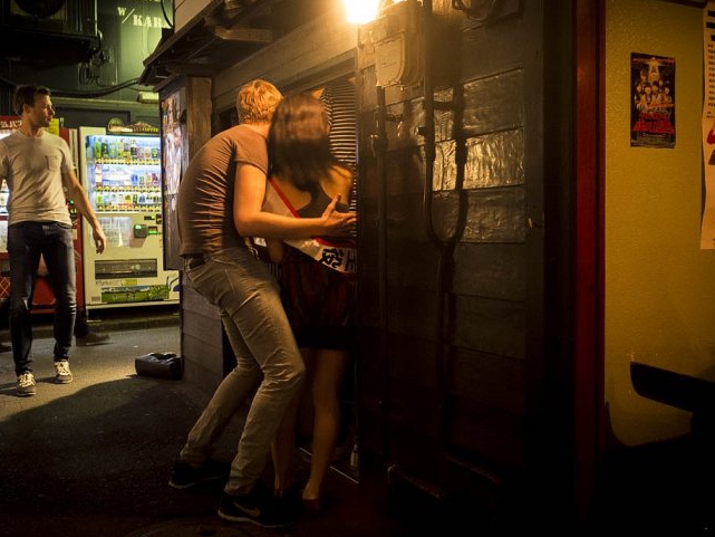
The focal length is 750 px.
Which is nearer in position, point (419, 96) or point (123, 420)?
point (419, 96)

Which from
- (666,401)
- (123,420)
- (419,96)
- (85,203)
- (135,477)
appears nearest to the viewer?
(666,401)

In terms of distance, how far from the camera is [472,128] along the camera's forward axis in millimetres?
3022

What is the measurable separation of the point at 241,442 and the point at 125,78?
10414 millimetres

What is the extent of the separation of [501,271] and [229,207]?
1414mm

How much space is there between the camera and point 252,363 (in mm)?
3878

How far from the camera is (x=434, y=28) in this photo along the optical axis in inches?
125

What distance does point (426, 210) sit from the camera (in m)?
3.20

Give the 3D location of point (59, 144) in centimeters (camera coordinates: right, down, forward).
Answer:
(-268, -111, 678)

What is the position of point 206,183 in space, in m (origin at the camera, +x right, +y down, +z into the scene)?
(-0.72, -0.40, 3.58)

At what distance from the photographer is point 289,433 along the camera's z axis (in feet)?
12.4

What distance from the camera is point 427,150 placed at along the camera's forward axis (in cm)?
321

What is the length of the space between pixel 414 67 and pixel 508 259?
3.10 ft

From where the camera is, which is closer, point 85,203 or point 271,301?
point 271,301

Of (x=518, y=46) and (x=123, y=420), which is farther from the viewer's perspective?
(x=123, y=420)

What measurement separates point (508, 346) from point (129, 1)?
11769 mm

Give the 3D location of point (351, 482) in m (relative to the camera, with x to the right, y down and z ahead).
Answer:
(-0.03, 1.18, 4.14)

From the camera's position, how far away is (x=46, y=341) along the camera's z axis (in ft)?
30.1

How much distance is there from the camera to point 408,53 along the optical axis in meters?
3.20

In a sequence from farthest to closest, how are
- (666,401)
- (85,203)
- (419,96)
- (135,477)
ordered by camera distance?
(85,203) → (135,477) → (419,96) → (666,401)

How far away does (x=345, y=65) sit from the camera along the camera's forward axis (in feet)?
13.6

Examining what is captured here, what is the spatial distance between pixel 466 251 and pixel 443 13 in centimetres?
101

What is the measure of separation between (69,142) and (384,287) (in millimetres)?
8002
